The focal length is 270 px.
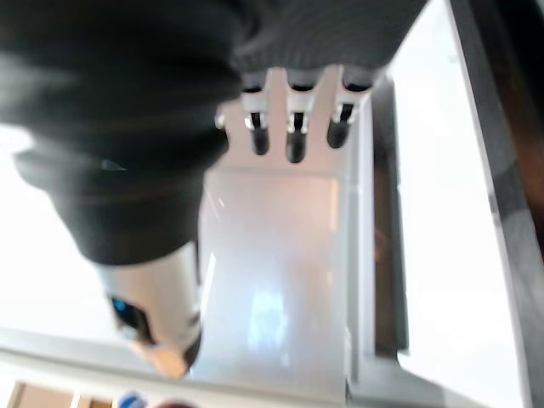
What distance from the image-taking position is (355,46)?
86 mm

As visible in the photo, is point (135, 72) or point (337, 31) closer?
point (135, 72)

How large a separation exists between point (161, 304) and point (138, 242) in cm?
4.1

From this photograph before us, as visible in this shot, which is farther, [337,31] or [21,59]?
[337,31]

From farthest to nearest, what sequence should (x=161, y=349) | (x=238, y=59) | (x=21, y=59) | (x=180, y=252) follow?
(x=161, y=349)
(x=180, y=252)
(x=238, y=59)
(x=21, y=59)

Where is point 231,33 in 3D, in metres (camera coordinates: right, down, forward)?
(-0.006, -0.041, 0.060)

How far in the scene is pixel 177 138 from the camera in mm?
62

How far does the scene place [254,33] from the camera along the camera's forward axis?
2.77 inches

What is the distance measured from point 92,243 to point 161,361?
9.9cm

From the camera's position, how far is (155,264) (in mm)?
95

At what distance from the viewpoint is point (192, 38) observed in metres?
0.051

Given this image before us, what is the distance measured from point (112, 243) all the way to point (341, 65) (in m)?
0.099

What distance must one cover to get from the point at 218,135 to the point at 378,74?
8.7 cm

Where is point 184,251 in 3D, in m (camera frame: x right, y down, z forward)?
(-0.028, 0.013, 0.100)

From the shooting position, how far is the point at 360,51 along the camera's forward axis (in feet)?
0.288

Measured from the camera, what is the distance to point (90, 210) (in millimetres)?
71

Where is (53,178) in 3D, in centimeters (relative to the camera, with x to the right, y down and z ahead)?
(-4.8, -0.9, 6.3)

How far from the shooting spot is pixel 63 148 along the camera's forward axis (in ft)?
0.188

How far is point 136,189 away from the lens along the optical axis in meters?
0.067

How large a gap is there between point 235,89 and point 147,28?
25mm

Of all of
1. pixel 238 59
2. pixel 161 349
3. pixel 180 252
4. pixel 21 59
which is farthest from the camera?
pixel 161 349

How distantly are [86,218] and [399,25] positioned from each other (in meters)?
0.106

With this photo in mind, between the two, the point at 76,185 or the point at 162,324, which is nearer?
the point at 76,185
